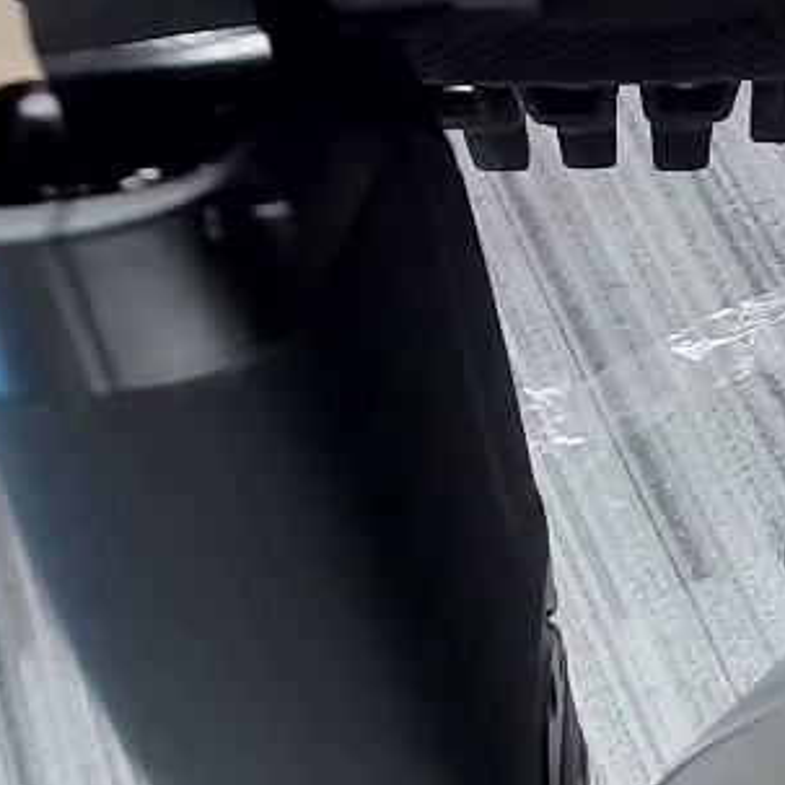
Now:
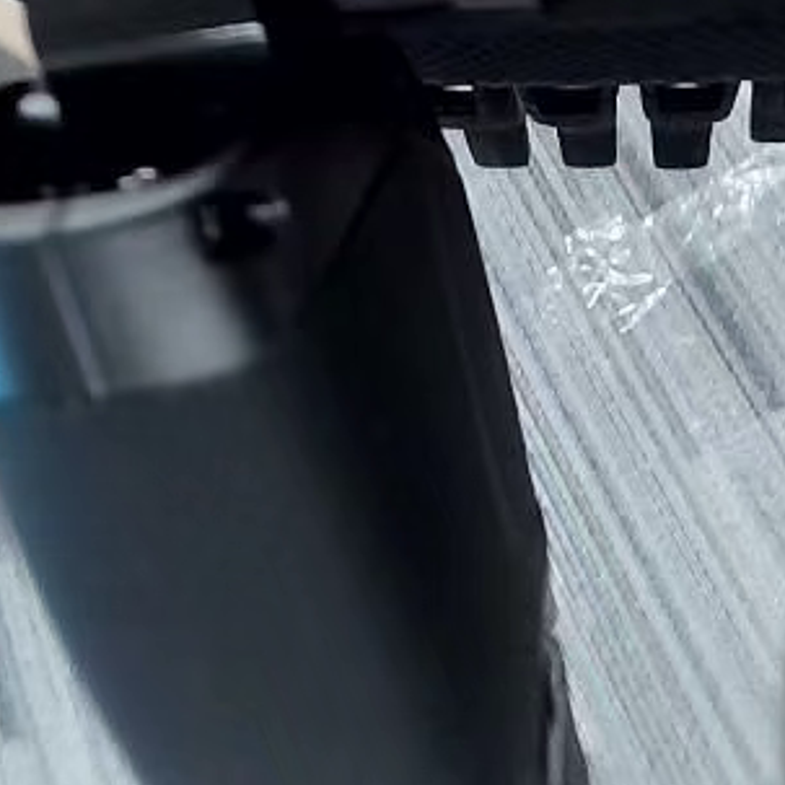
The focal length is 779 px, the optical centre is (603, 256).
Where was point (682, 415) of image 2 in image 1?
[613, 577]
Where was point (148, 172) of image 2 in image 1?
on the gripper
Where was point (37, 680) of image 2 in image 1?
[55, 767]
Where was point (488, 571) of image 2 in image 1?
on the gripper
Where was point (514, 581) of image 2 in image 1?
on the gripper
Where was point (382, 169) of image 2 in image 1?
on the gripper
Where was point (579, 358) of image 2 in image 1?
hidden
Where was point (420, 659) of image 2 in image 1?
on the gripper
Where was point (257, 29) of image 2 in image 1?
on the gripper
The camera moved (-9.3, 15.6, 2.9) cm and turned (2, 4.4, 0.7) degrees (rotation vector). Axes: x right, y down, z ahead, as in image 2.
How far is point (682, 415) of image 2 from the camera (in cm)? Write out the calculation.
Match in image 1: (613, 577)
Lens distortion: small
Without the rotation = (613, 577) rotated by (-2, -4.4, -0.7) degrees = (557, 610)
Shift in y = 610 - 415 = 195 px
Pixels from centre = 610 - 256 = 354 px
Depth = (focal length × move down - pixels from centre × move ahead) / shift = (779 × 15.6 - 354 × 2.9) / 195 = (12152.4 - 1026.6) / 195 = 11125.8 / 195 = 57.1 cm
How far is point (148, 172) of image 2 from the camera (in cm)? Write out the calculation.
Match in image 1: it moves with the camera, so can't triangulate
Depth by eye ≈ 4.7 cm
